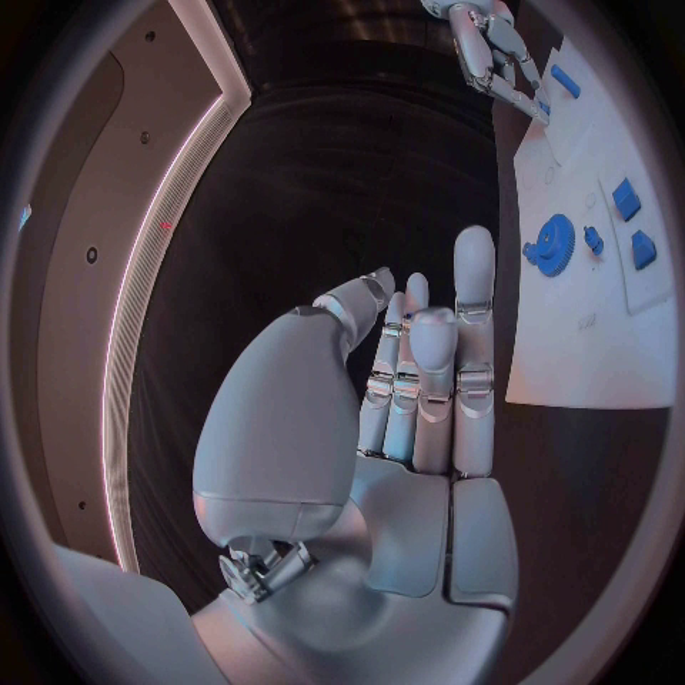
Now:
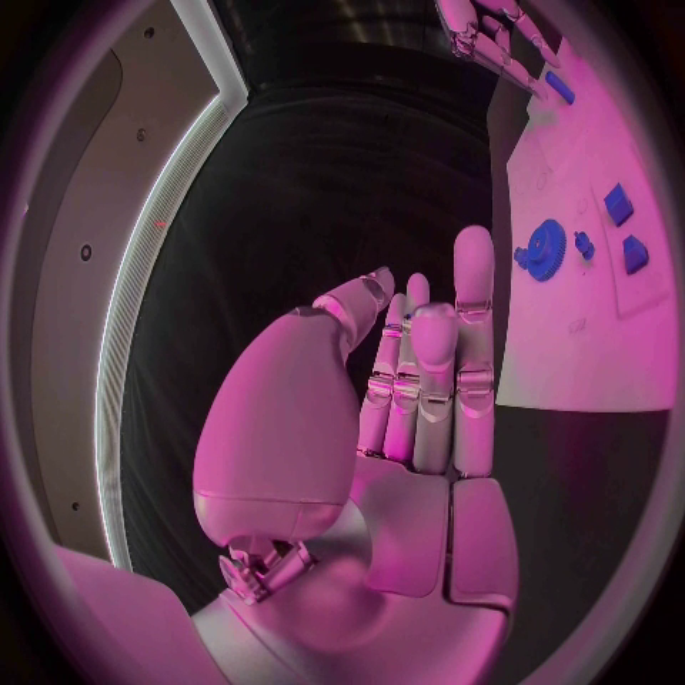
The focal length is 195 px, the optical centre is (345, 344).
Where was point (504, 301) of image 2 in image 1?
[513, 297]
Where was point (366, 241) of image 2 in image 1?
[370, 240]
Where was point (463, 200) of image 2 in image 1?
[468, 198]
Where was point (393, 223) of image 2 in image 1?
[398, 221]
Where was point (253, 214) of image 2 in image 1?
[257, 214]
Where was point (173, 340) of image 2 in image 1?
[178, 340]
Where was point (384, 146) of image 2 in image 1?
[388, 145]
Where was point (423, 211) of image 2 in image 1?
[428, 210]
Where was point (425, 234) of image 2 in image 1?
[431, 232]
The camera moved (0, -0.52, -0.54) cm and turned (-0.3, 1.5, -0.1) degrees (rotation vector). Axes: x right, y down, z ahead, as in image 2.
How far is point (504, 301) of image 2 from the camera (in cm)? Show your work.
Match in image 1: (513, 297)
Lens distortion: too large to triangulate
Estimated depth ~ 23.1 cm
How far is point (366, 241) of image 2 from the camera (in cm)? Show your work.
Match in image 1: (370, 240)
Lens distortion: too large to triangulate
Estimated depth ~ 60.8 cm
